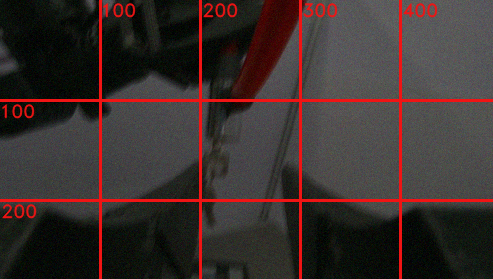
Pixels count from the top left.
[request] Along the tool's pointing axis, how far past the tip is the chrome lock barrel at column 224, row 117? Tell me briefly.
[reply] I'd say 1.5in.
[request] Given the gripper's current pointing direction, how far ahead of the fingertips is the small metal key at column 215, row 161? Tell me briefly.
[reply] It's 0.6in.
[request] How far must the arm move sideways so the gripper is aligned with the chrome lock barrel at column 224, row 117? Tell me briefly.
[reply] 0.5in left, more or less.
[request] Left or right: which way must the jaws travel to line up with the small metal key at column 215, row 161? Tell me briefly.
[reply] For the small metal key at column 215, row 161, it's left.
